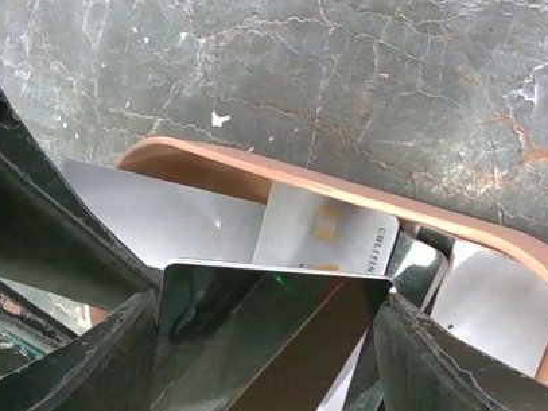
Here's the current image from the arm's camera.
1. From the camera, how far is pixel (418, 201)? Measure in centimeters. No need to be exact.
20 cm
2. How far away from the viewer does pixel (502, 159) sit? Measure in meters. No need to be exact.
0.18 m
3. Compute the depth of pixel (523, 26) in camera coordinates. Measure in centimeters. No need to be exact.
18 cm
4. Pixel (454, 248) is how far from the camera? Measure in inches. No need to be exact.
7 in
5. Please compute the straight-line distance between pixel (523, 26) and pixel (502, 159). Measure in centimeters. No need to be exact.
4 cm
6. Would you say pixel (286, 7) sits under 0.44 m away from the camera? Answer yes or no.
yes
